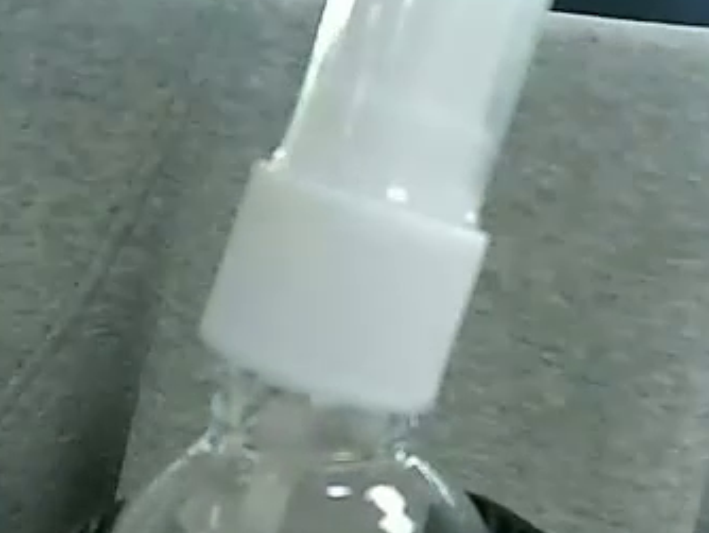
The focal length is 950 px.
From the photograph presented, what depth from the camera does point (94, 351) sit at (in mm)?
300

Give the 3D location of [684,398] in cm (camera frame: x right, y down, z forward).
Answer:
(9.3, 3.7, 27.2)

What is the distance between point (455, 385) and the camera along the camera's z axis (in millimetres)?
269

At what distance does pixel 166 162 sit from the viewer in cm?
27.7

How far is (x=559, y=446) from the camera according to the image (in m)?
0.271

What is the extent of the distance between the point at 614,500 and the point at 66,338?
0.569 ft

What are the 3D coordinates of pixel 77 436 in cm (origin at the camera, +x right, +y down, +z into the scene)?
(-9.1, 5.6, 30.7)

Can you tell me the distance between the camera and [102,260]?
0.293 metres

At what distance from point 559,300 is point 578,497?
0.058 m

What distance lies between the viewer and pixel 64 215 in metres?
0.293

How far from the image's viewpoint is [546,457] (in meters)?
0.272

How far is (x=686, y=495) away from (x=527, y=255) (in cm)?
8.3

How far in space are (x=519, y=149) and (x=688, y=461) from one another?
10.1 cm

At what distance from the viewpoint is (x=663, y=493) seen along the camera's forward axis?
0.892ft

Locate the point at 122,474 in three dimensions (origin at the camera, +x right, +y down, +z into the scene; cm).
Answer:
(-7.3, 6.6, 29.5)

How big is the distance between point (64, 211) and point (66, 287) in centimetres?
2.4

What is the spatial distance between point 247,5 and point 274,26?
0.034 ft

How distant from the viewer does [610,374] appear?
0.269 m
